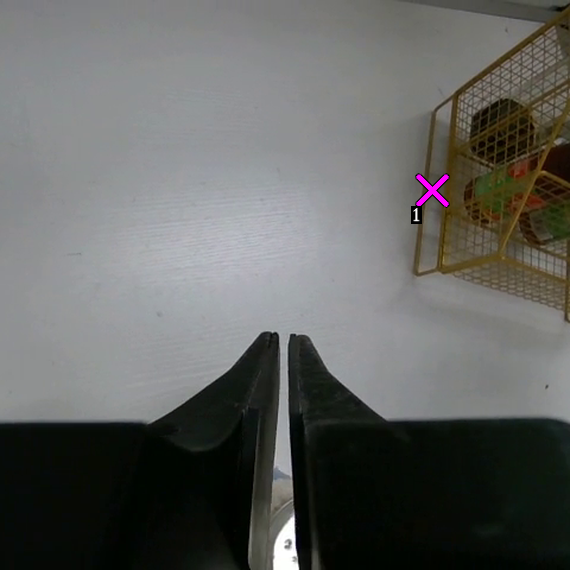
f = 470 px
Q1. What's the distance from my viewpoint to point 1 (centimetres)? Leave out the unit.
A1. 54.5

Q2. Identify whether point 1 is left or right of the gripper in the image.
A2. right

